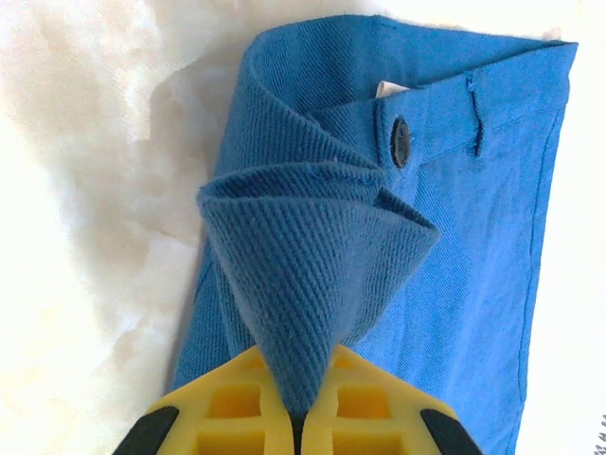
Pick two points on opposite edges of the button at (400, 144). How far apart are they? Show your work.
Physical size: about 2.1 cm
Edge pixels: (400, 117), (400, 168)
Size in pixels = 168 - 117 = 51 px
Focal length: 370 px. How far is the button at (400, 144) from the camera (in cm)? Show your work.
Depth = focal length * physical size / size in pixels = 370 * 2.1 / 51 = 15.2 cm
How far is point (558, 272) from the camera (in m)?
0.363
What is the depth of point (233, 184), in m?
0.082
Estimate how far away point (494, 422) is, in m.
0.342
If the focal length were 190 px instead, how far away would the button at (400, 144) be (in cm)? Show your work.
Depth = focal length * physical size / size in pixels = 190 * 2.1 / 51 = 7.8 cm
